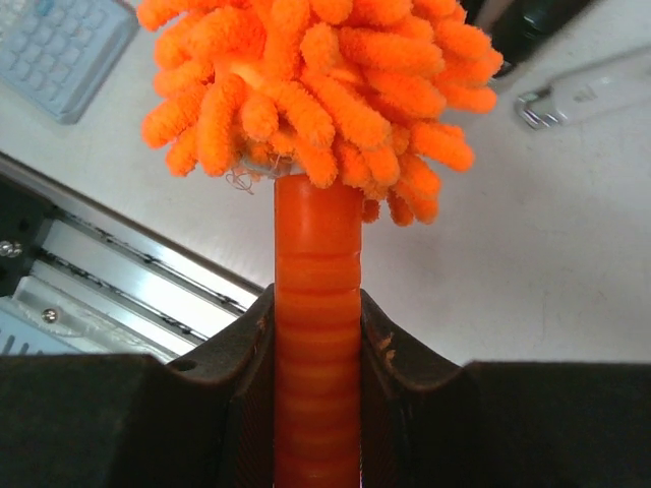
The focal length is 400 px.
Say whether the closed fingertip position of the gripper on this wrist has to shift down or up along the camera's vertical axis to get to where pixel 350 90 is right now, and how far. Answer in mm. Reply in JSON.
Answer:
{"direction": "up", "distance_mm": 55}

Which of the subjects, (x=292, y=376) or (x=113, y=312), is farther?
(x=113, y=312)

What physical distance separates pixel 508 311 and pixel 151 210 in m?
0.235

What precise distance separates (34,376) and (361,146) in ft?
0.245

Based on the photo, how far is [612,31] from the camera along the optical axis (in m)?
0.237

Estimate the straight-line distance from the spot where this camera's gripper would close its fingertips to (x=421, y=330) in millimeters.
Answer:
125

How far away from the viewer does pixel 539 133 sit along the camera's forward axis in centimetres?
24.2

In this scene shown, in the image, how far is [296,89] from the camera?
92 mm

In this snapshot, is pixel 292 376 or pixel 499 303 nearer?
pixel 292 376

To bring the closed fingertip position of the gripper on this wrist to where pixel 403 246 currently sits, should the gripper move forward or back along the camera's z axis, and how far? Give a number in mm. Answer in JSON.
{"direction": "forward", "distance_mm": 101}

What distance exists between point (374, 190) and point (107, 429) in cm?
8.5

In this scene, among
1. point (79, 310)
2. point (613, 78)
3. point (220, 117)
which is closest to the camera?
point (220, 117)

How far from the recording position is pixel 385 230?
0.821 ft

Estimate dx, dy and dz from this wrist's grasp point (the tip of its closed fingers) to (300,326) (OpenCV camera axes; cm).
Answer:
(-0.5, 0.4, -4.2)

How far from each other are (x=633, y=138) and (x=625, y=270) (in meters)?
0.079

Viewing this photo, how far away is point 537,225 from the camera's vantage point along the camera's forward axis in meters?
0.244

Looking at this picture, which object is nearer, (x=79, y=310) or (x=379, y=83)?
(x=379, y=83)

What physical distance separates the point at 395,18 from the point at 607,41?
0.729ft

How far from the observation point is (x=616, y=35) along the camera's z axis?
0.237 metres

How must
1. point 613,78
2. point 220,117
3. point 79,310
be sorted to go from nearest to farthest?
point 220,117 → point 613,78 → point 79,310

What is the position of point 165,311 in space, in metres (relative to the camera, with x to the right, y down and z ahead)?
(-0.104, 0.041, 0.261)

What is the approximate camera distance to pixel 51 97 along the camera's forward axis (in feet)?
0.805

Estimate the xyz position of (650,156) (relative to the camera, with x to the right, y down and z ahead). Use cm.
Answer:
(19.5, -5.5, 23.8)

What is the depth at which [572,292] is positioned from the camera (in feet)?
0.804

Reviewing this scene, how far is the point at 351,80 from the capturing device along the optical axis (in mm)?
96

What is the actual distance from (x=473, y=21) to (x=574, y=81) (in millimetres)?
68

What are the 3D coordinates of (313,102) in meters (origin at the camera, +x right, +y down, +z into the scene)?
(-0.002, -0.033, 0.091)
